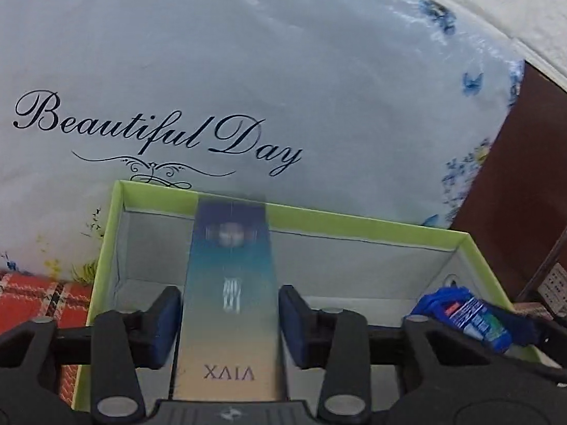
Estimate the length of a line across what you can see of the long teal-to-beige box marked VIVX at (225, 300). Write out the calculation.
Physical size ~ 3.3 cm
Edges: (183, 297), (277, 304)
Size in pixels = sqrt((277 - 183)**2 + (304 - 297)**2) = 94 px
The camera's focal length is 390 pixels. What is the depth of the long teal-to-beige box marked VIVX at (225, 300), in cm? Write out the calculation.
Distance = focal length * physical size / size in pixels = 390 * 3.3 / 94 = 13.7 cm
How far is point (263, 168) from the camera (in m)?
0.23
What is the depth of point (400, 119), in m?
0.22
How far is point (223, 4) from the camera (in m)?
0.18
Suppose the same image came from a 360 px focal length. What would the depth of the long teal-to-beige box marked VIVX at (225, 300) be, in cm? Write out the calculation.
Distance = focal length * physical size / size in pixels = 360 * 3.3 / 94 = 12.6 cm
